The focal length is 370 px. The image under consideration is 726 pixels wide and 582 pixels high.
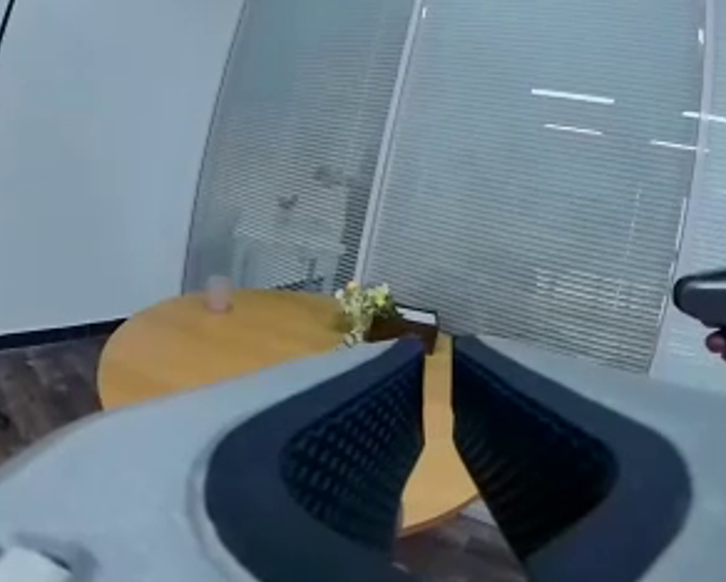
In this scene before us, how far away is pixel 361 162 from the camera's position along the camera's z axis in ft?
4.990

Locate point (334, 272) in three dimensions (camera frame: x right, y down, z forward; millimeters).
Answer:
(-124, -78, 1684)

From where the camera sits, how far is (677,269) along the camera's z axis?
0.996m

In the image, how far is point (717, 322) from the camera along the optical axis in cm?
18.9

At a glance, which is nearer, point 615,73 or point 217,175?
point 615,73

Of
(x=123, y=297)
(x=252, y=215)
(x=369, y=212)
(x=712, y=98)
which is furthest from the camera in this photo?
(x=123, y=297)

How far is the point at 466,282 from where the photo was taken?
138.8 centimetres

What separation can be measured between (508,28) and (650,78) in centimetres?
57.5

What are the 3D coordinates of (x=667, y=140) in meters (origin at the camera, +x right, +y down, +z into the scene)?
(1.008, -0.437, 0.913)

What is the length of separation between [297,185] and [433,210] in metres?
0.688

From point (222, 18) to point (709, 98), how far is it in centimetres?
255.0

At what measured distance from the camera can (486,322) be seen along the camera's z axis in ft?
4.534

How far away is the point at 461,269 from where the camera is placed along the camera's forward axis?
1.388 metres

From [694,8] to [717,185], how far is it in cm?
66.9

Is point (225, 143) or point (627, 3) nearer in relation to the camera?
point (627, 3)

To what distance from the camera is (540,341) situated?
4.243 feet

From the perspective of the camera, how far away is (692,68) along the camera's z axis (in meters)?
0.794

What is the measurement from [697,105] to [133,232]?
2816mm

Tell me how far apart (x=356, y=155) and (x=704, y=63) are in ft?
4.661

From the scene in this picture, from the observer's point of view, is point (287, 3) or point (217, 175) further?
point (217, 175)

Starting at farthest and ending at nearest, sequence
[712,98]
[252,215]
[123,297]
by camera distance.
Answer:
[123,297] > [252,215] > [712,98]

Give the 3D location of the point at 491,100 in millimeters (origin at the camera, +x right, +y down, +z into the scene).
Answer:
(459, -683, 1190)

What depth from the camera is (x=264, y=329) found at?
1180mm
